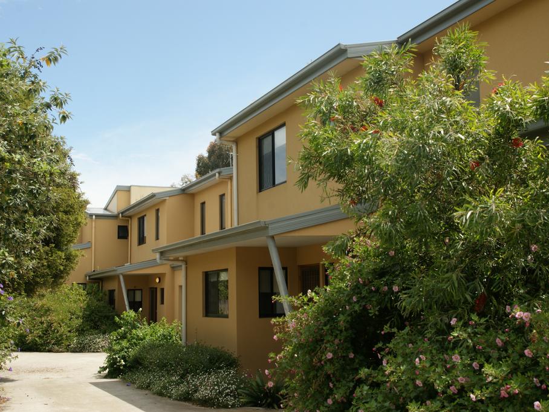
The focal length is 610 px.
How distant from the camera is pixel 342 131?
23.4 ft

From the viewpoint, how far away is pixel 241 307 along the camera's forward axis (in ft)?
46.0

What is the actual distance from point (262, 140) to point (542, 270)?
1133 centimetres

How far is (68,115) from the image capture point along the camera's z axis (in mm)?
8656

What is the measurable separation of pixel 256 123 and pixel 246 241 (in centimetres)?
438

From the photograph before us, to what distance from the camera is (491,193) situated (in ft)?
15.4

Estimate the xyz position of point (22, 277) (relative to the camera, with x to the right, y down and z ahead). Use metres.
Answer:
(-6.19, 1.75, 14.95)

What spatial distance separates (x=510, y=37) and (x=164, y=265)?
57.2ft

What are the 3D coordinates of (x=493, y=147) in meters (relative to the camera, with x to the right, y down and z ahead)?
(1.93, -0.52, 5.43)

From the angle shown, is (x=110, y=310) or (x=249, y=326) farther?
(x=110, y=310)

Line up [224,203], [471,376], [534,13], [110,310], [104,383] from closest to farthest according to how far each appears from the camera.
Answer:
[471,376]
[534,13]
[104,383]
[224,203]
[110,310]

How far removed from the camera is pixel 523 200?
4.86m

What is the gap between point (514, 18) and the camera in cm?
979

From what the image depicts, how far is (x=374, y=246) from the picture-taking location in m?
6.83

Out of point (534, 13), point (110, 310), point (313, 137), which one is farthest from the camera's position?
point (110, 310)

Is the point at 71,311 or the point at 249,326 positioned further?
the point at 71,311

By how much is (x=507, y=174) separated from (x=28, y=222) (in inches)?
241

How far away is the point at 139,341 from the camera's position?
16.7 metres

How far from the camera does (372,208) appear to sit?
6609mm

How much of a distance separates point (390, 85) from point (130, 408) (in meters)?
7.96

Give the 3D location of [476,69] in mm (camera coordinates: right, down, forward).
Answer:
(2215, -1494, 6766)

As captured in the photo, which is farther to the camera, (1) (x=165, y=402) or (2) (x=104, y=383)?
(2) (x=104, y=383)

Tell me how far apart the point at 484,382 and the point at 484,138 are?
205 centimetres
